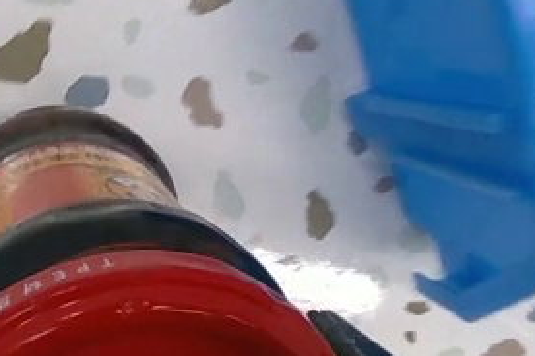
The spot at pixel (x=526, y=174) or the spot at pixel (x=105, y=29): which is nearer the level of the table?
The spot at pixel (x=105, y=29)
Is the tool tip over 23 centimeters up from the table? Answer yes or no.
No
